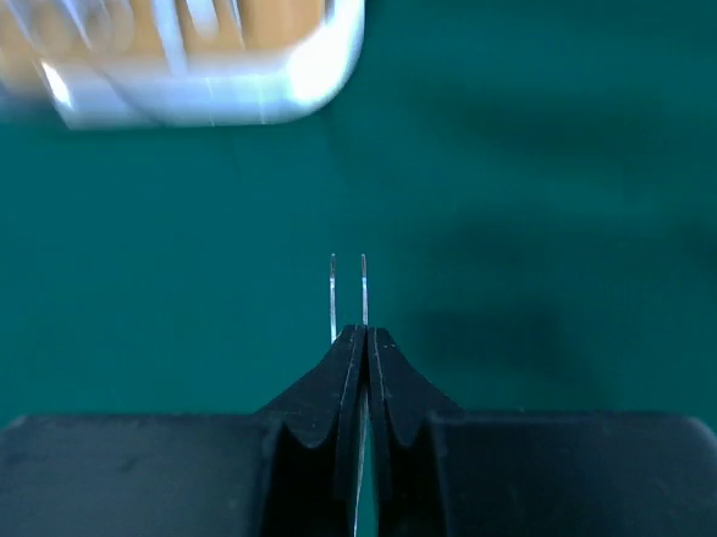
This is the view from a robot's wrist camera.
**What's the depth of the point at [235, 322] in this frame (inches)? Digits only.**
8.3

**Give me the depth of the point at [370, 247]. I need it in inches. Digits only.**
7.9

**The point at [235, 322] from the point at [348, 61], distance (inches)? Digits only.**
4.7

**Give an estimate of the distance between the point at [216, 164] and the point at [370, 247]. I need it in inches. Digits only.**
2.9

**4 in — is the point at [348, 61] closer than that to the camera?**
no

